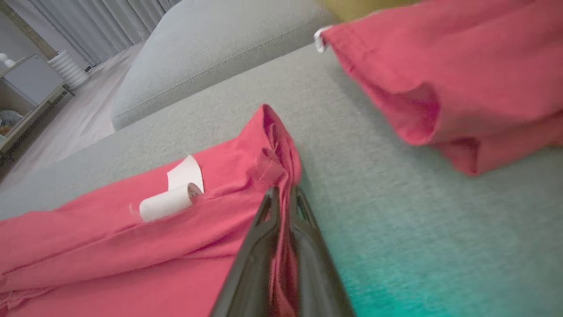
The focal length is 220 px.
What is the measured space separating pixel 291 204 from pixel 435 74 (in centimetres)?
8.1

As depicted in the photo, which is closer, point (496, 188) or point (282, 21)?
point (496, 188)

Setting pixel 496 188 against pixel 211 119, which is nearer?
pixel 496 188

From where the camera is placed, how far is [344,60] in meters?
0.137

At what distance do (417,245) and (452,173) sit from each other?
1.66 inches

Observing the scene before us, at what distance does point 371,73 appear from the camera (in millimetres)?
115

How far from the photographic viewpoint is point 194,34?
500 millimetres

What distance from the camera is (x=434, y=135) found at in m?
0.092

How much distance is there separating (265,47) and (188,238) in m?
0.416

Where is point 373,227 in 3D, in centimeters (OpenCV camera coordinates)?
(4.2, 2.4, 10.0)

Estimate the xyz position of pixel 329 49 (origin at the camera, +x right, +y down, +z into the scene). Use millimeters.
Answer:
(49, -132, 224)

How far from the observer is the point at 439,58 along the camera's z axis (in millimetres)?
98

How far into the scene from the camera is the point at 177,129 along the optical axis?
0.214 m

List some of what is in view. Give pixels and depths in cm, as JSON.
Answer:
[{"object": "curled white label", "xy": [174, 194], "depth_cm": 11.4}]

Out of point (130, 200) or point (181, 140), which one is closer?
point (130, 200)

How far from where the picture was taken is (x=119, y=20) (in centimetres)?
268.1

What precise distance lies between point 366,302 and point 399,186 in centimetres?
5.6

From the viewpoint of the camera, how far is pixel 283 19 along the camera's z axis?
1.393 feet
